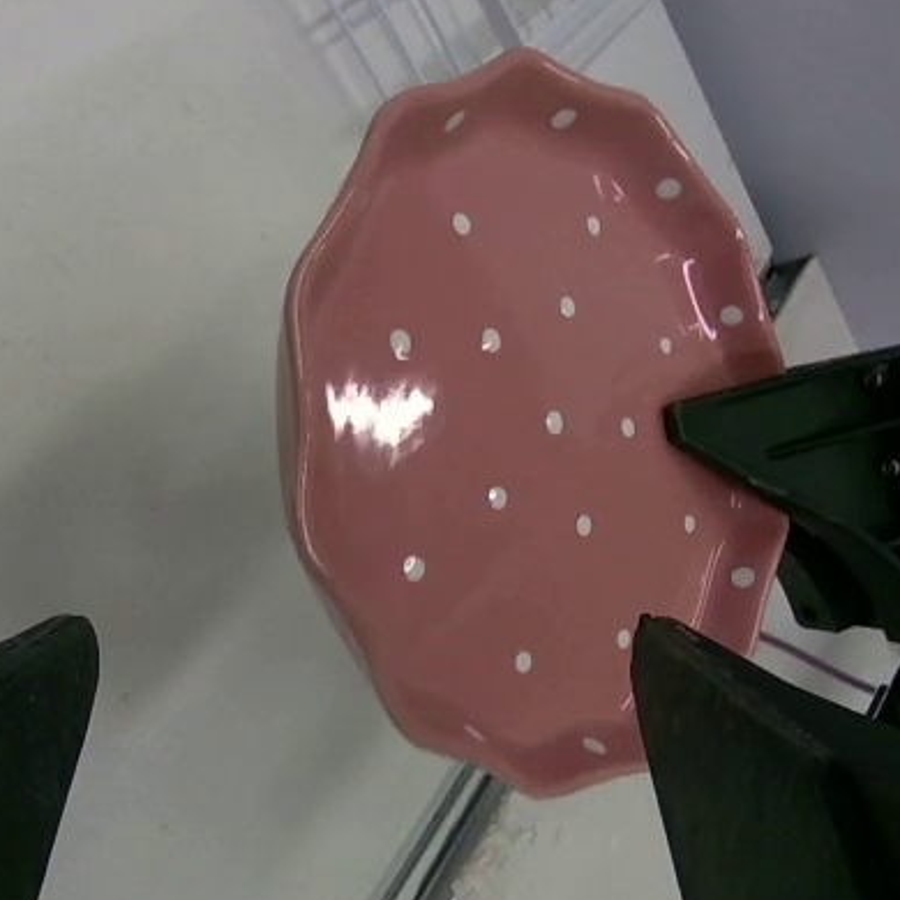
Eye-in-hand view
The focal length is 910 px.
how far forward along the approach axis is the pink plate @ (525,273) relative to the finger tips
5.2 inches

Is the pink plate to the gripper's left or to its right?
right

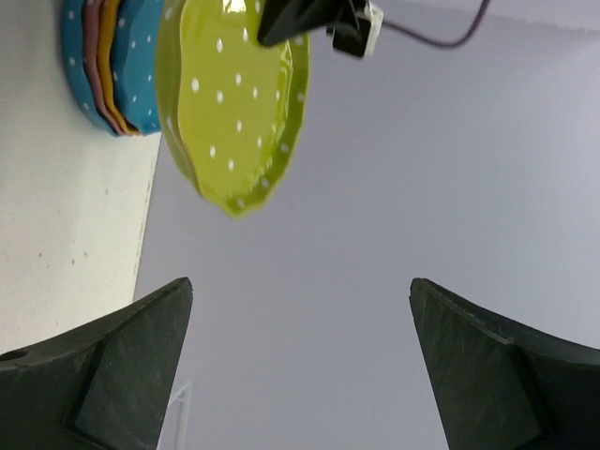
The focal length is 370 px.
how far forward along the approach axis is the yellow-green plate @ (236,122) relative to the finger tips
6.6 inches

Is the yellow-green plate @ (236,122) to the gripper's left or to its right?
left

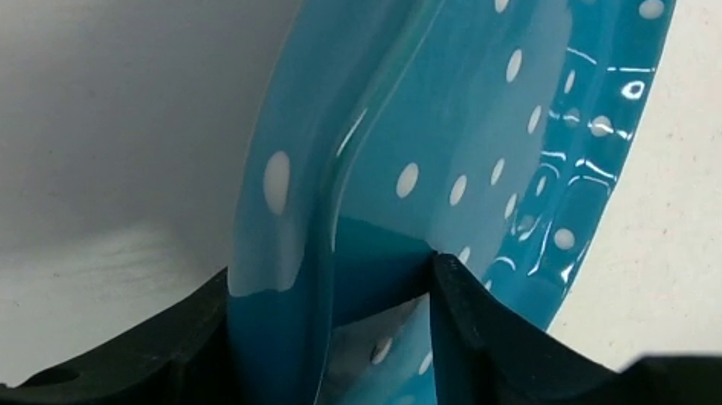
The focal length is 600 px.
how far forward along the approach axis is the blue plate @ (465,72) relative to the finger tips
1.2 inches

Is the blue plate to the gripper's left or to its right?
right

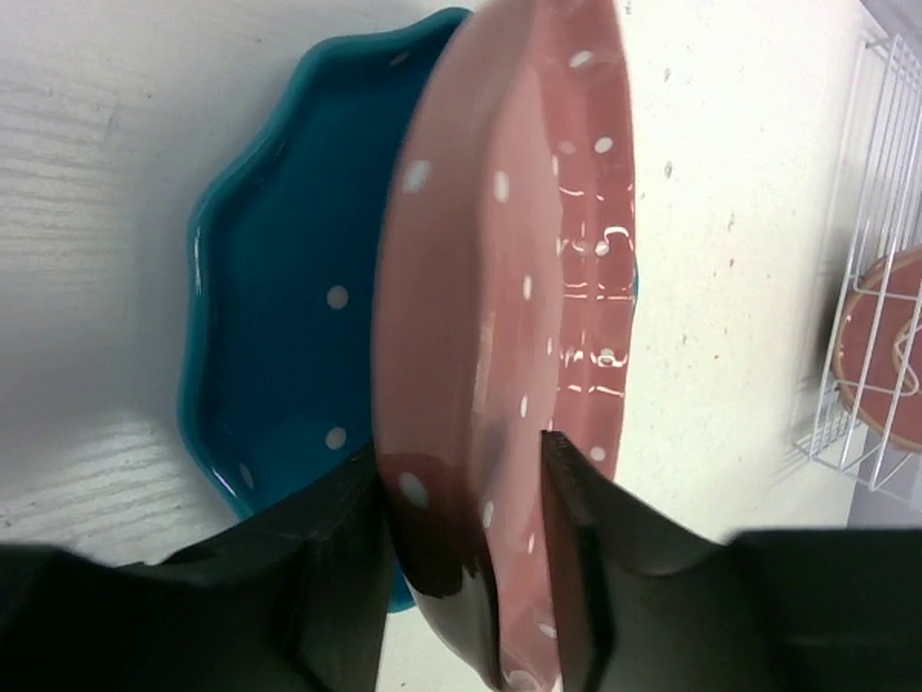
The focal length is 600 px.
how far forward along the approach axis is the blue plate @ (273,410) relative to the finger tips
0.7 inches

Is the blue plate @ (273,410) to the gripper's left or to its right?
left

